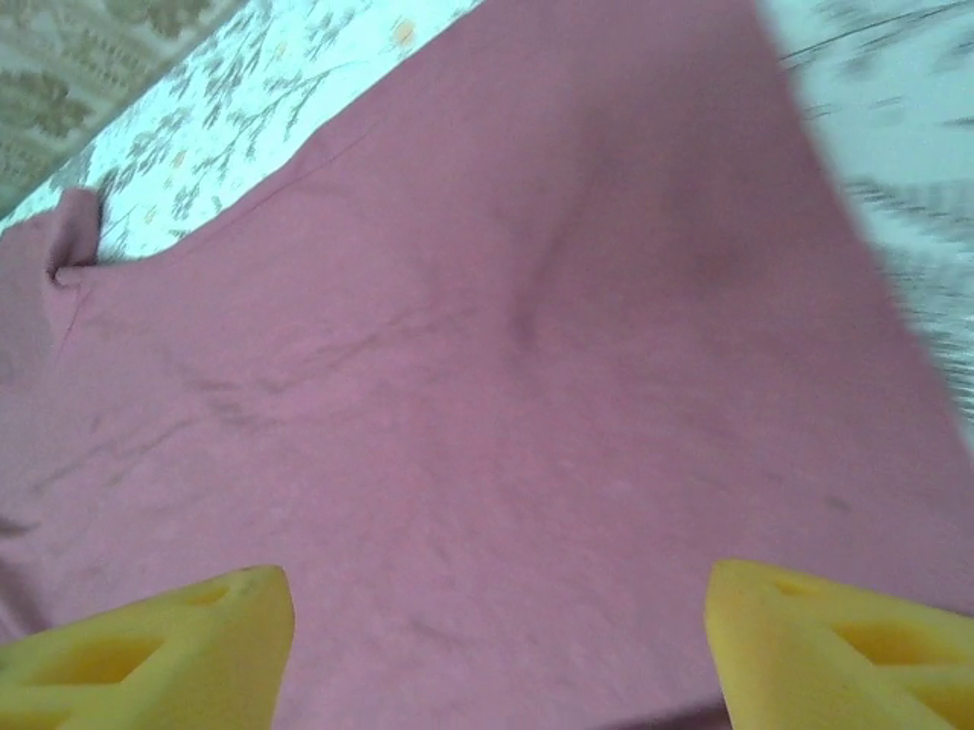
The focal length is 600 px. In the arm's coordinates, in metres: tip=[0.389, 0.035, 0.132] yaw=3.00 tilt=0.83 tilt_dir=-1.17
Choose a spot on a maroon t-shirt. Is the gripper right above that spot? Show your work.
Maroon t-shirt: at (550, 341)
Where the gripper would land: (673, 547)
Offset right in the picture ≈ -0.039 m
Offset up in the picture ≈ 0.076 m
Picture right, in the arm's axes = (cos(yaw), sin(yaw)) = (cos(3.00), sin(3.00)) = (-0.990, 0.141)
Picture up, in the arm's axes = (-sin(yaw), cos(yaw)) = (-0.141, -0.990)
Move = offset right × picture right + offset up × picture up = -0.039 × (-0.990, 0.141) + 0.076 × (-0.141, -0.990) = (0.028, -0.081) m
New position = tip + move = (0.389, 0.035) + (0.028, -0.081) = (0.417, -0.046) m
Length of the move = √(0.028² + (-0.081)²) = 0.086 m
Lined up (within 0.02 m)? 0.086 ≥ 0.02, so no
